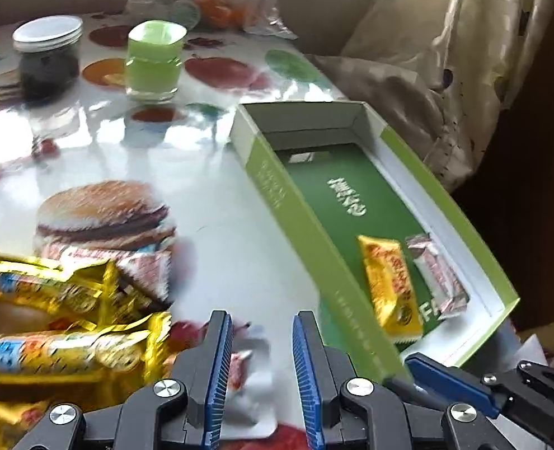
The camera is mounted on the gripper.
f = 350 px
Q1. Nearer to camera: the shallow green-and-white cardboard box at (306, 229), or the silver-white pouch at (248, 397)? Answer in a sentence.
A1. When the shallow green-and-white cardboard box at (306, 229) and the silver-white pouch at (248, 397) are compared by distance to the camera, the closer is the silver-white pouch.

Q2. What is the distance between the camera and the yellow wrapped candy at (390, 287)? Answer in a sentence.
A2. The camera sees the yellow wrapped candy at (390, 287) at a depth of 21.5cm.

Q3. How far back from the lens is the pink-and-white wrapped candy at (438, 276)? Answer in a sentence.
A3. In camera coordinates, the pink-and-white wrapped candy at (438, 276) has a depth of 24.2cm.

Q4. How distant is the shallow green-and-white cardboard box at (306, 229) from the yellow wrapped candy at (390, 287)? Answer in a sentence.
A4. Between the yellow wrapped candy at (390, 287) and the shallow green-and-white cardboard box at (306, 229), the distance is 6.8cm.

